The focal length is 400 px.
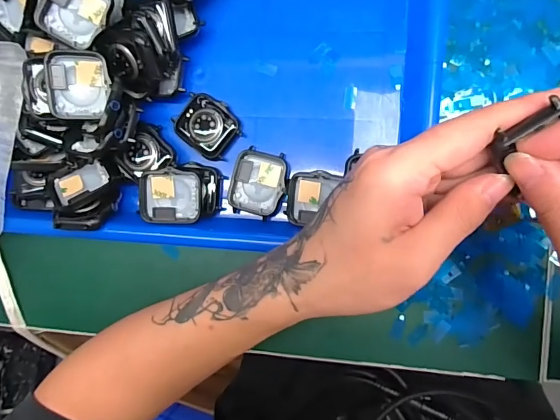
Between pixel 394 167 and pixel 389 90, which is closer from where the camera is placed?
pixel 394 167

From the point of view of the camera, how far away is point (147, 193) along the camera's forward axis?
28.5 cm

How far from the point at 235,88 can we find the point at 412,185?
0.176 m

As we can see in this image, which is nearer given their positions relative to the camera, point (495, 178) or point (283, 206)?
point (495, 178)

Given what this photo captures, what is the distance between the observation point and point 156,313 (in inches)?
9.82

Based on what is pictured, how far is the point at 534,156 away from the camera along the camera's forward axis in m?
0.169

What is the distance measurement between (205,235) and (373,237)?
6.05 inches

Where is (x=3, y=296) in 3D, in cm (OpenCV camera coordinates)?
(-21.8, 6.8, 31.9)

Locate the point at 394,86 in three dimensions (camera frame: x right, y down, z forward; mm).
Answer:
(80, -86, 281)

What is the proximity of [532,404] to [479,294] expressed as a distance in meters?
0.219

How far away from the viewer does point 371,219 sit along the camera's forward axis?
174 millimetres

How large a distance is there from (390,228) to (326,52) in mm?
164

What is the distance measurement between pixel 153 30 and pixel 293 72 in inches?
3.88

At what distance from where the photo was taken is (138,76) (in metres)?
0.272

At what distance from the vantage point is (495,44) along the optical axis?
27.4 centimetres

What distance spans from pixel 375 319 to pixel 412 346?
0.102 feet

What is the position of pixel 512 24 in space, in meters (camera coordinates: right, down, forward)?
(0.157, -0.125, 0.272)

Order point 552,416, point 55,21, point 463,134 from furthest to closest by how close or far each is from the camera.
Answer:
point 552,416 → point 55,21 → point 463,134

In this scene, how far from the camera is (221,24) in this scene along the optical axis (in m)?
0.297

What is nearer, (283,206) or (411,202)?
(411,202)

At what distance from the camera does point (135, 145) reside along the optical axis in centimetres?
28.5

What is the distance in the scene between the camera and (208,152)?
0.292 m

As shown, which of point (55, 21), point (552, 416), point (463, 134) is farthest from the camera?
point (552, 416)
